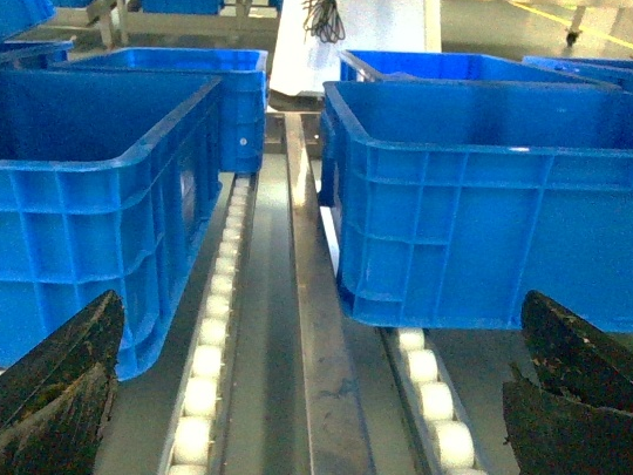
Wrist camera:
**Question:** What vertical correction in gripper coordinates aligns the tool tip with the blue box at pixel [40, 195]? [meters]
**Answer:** 0.064 m down.

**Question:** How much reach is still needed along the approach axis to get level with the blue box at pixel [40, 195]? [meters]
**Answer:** 0.162 m.

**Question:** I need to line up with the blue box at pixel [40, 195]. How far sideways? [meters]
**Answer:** 0.148 m to the left.

